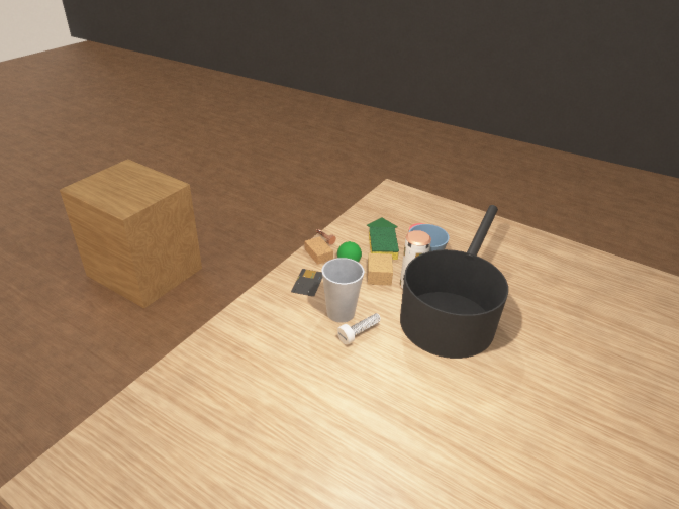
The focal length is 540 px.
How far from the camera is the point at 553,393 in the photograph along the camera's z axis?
0.97 metres

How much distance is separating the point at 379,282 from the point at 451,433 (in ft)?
1.29

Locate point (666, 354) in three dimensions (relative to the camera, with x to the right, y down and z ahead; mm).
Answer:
(646, 199, 1059)

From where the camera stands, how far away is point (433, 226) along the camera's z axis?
1.26m

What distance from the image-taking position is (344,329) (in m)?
1.03

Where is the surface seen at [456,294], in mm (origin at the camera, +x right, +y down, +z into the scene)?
(256, 87, 1179)

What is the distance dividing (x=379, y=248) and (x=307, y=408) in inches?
18.06

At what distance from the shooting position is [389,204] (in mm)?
1479

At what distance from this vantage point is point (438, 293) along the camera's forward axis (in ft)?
3.87

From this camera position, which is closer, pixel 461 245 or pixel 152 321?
pixel 461 245

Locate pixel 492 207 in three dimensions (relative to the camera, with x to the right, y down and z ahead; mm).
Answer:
(344, -105, 1208)

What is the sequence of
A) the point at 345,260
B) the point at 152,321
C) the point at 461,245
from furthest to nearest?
the point at 152,321 → the point at 461,245 → the point at 345,260

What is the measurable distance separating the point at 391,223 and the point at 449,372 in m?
0.50

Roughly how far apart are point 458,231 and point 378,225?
0.674 feet

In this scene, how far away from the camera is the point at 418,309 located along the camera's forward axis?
1.00 meters

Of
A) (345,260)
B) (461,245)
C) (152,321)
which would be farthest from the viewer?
(152,321)

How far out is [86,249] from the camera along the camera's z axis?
7.377ft

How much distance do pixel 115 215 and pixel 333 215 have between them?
116.8 cm

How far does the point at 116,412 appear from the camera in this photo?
0.91 meters

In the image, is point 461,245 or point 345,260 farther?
point 461,245

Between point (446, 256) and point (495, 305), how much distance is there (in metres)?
0.14

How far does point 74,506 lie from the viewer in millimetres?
781
